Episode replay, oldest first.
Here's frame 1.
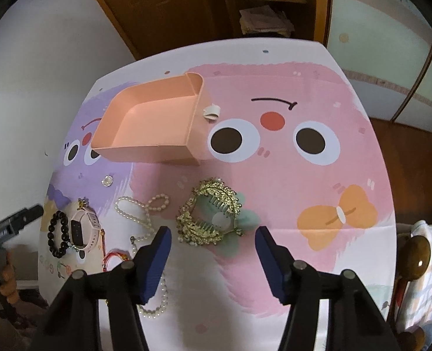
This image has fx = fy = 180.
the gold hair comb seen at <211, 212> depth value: 0.197 m.
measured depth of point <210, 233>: 0.185 m.
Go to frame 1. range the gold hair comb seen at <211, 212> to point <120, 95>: 0.260 m.
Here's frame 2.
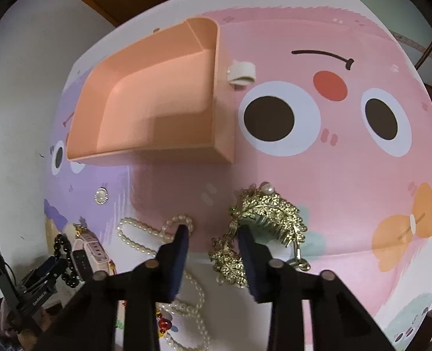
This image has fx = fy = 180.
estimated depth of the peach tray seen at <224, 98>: 0.111 m.
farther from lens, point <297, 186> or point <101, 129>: Point <101, 129>.
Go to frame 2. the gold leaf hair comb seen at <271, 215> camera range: 0.121 m.
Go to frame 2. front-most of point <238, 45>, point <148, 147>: Point <148, 147>.
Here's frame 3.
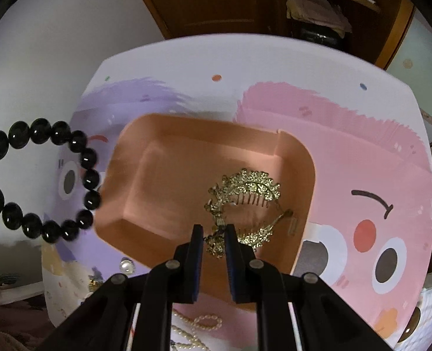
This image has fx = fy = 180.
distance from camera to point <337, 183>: 0.149 m.
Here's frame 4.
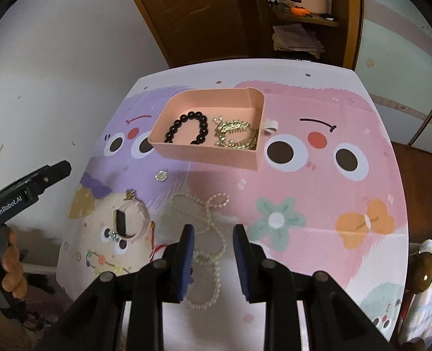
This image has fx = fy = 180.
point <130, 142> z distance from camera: 0.352 m.
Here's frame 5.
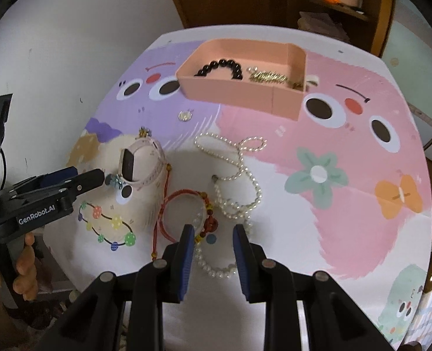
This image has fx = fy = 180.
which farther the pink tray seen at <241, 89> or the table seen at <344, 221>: The pink tray.
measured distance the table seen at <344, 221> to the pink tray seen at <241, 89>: 0.192 m.
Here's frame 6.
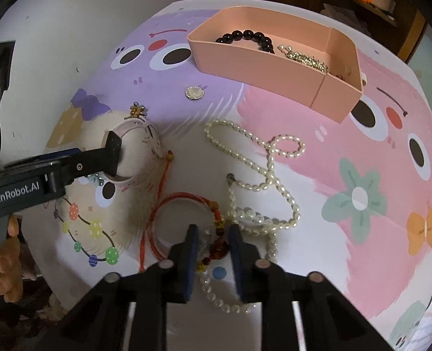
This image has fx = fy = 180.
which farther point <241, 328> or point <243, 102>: Point <243, 102>.
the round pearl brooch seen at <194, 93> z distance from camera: 0.170 m.
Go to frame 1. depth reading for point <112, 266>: 0.192 m.
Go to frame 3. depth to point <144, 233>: 0.170 m.
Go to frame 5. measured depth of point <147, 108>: 0.271 m.
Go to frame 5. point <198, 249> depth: 0.169 m.
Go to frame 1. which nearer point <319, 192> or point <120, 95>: Point <319, 192>.
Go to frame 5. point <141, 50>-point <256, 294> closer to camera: Point <256, 294>.
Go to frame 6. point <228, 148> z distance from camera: 0.147 m.
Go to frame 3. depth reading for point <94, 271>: 0.175 m.
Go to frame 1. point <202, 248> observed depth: 0.183 m.
